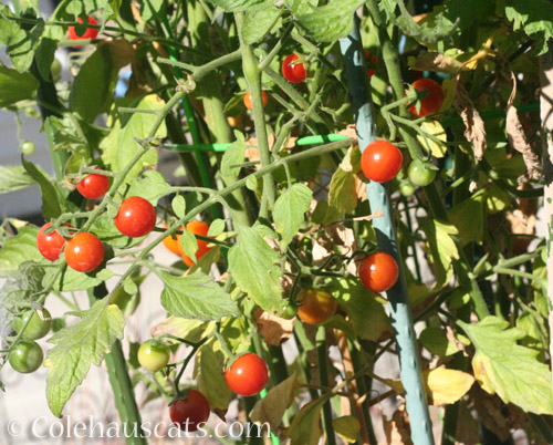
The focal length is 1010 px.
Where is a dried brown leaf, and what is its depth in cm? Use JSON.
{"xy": [521, 136], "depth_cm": 59.7}
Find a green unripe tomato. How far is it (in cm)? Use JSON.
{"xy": [33, 324], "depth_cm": 59.9}
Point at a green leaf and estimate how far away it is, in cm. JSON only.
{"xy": [80, 351], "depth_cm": 55.1}
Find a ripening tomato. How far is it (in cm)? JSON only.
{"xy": [201, 244], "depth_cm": 68.9}
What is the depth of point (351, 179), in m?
0.622
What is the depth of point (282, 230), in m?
0.553
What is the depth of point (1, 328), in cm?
60.6
